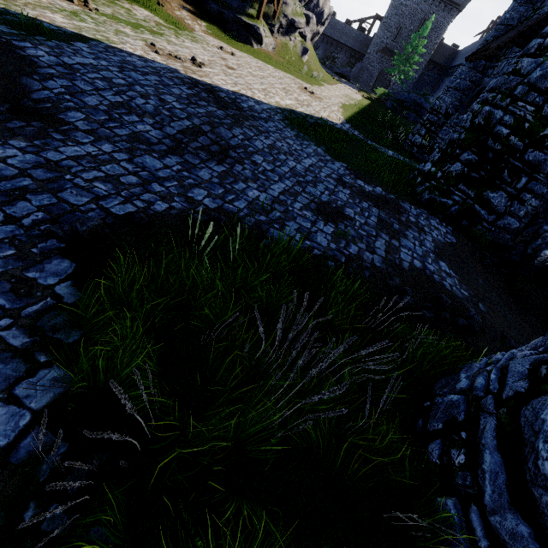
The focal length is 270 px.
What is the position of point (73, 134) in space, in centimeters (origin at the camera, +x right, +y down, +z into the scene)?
(-349, -242, 476)

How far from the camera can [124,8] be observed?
13547 mm

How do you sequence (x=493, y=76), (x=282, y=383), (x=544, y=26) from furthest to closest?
(x=493, y=76) → (x=544, y=26) → (x=282, y=383)

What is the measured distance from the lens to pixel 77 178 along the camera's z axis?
401cm

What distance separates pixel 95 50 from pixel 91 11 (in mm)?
5468

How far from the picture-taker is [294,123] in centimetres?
1130

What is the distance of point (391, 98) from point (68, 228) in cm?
4591

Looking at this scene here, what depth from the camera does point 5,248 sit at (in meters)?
2.85

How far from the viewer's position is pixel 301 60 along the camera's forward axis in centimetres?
2577

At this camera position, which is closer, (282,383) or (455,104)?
(282,383)

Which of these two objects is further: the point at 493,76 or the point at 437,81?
the point at 437,81

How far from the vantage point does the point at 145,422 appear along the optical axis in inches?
91.0

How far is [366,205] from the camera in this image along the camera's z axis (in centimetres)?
795

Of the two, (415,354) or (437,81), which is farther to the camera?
(437,81)

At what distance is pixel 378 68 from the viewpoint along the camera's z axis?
160 feet

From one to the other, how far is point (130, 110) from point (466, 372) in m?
7.96

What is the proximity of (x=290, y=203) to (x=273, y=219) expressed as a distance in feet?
3.31

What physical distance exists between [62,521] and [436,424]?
345 cm

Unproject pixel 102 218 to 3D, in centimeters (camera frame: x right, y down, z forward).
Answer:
(-227, -73, 362)

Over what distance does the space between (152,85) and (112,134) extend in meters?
3.10

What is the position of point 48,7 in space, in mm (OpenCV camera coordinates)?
(-7064, -8350, 8578)

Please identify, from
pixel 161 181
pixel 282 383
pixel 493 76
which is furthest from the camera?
pixel 493 76

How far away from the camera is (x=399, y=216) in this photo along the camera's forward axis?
8336 millimetres
